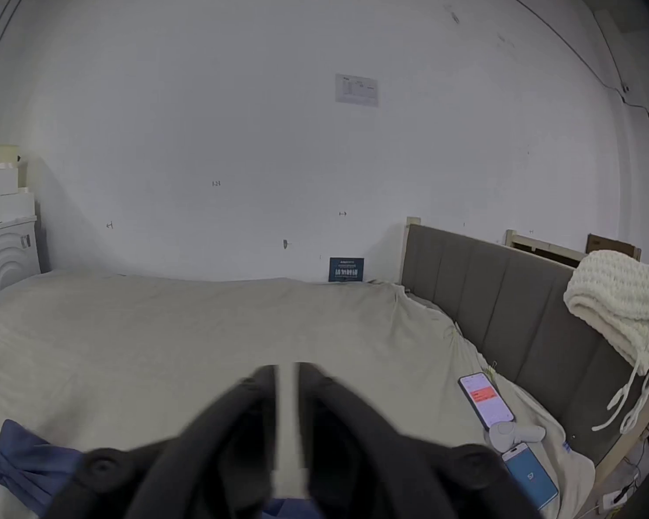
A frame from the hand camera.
**Question:** Along the viewing direction, how far away is the spot at <474, 354> in inches? Number only.
**Answer:** 22.2

**Question:** Looking at this photo, what's the depth of the spot at <327, 316> in inches? Number only.
**Answer:** 32.3

**Question:** camera to the spot at <123, 296> distance pls
[inches] Number only.
**Answer:** 29.9

**Question:** the camera and the spot at <422, 134> more than 82 in apart?
**Answer:** No.

**Question:** From the camera's viewpoint, is the spot at <402, 335> closer in than the spot at <277, 117>?
**Answer:** Yes.

**Question:** Length of the straight line joining the spot at <422, 134> and the spot at <277, 117> in inches? Number only.
**Answer:** 29.6

**Question:** From where this photo was taken, how far away is the spot at <506, 305> in inches? Number only.
**Answer:** 21.1

